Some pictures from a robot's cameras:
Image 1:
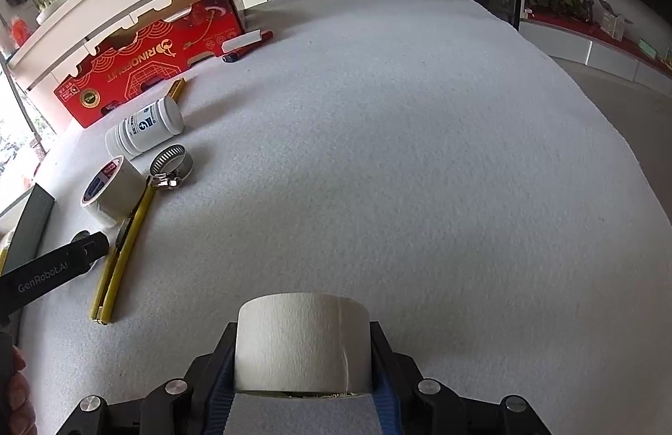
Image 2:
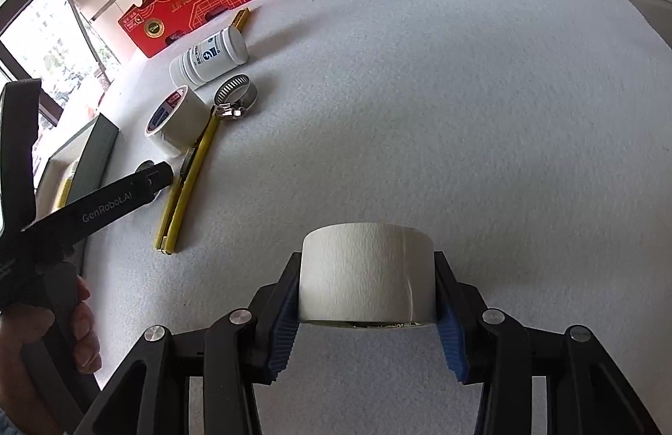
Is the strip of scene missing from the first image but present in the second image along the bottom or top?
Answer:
Bottom
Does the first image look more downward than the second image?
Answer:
No
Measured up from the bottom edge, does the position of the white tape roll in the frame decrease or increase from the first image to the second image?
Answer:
Increase
